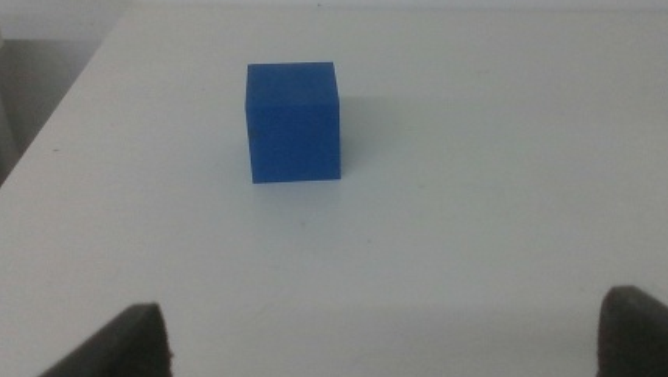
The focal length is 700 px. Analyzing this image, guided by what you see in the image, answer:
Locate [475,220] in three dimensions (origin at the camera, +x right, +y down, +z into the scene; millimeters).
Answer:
(76, 17, 374)

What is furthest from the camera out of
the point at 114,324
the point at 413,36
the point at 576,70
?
the point at 413,36

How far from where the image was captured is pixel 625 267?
34.0cm

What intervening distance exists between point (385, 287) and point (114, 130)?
0.22 m

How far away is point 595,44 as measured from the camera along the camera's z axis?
55.0cm

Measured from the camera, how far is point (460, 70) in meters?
0.52

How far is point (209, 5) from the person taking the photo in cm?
63.4

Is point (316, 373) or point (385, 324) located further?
point (385, 324)

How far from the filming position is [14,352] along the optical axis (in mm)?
311

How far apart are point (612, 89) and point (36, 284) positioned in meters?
0.38

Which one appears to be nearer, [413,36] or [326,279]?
[326,279]

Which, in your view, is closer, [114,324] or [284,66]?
[114,324]

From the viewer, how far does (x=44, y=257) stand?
36.0 cm

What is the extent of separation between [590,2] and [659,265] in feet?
1.11

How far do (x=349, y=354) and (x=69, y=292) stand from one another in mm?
137

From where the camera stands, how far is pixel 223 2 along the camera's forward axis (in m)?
0.63

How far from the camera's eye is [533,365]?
293mm

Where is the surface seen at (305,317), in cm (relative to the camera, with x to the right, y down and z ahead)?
(-1.3, 5.8, 32.1)

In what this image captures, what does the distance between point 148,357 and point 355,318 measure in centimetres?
21.5

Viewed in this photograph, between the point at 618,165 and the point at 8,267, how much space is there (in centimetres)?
33.5

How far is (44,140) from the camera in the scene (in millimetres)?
451

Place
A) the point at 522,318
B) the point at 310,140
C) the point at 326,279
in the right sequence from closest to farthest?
the point at 522,318 → the point at 326,279 → the point at 310,140

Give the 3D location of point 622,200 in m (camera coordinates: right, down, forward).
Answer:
(0.160, 0.007, 0.383)
